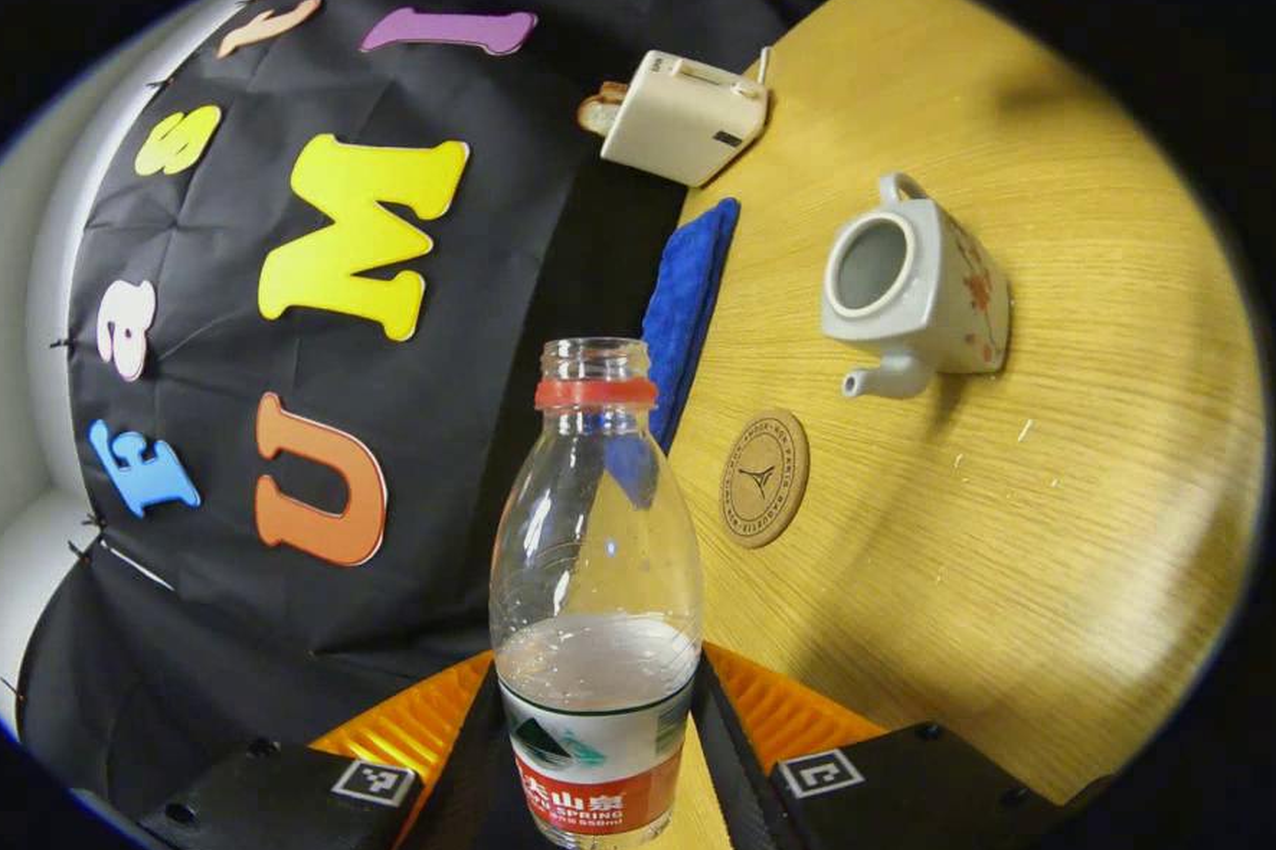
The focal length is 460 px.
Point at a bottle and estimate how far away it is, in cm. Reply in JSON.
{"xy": [594, 571], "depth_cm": 9.5}
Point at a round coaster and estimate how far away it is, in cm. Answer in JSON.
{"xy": [766, 463], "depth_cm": 26.3}
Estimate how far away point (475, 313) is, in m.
0.55
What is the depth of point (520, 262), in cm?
53.3
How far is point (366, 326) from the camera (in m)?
0.55
